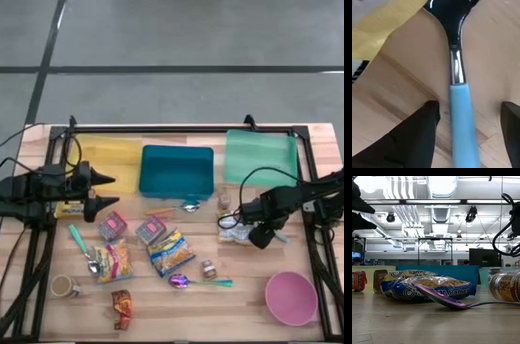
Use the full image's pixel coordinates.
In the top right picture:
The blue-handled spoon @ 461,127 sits 0.094 metres from the camera.
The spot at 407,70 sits 0.084 metres from the camera.
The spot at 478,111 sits 0.097 metres from the camera.
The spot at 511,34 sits 0.078 metres from the camera.
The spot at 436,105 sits 0.095 metres from the camera.
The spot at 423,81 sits 0.087 metres from the camera.
